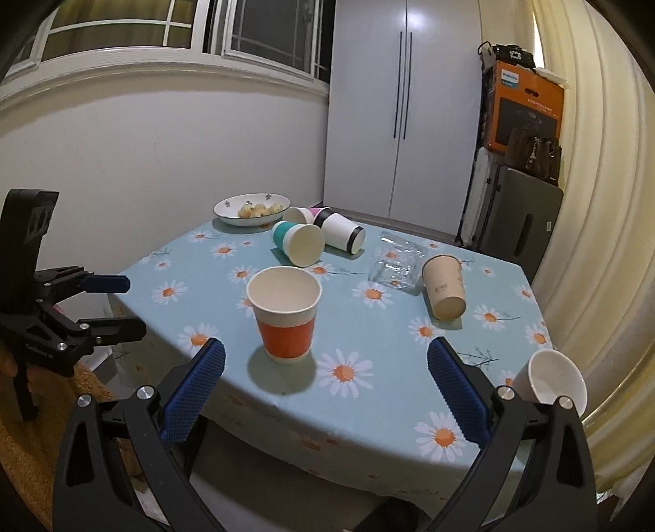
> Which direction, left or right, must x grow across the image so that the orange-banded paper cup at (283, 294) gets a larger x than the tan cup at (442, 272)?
left
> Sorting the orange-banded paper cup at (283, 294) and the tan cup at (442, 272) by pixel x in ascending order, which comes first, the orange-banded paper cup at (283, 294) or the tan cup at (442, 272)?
the orange-banded paper cup
